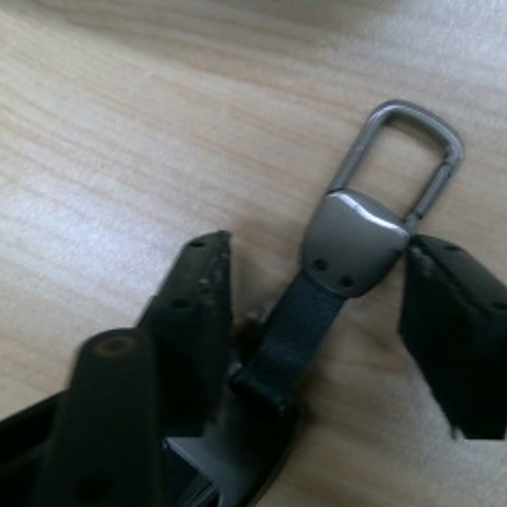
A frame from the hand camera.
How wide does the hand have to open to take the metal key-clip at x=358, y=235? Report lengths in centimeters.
2.1 centimeters wide.
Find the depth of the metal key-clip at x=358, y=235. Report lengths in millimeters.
The depth is 87 millimeters.
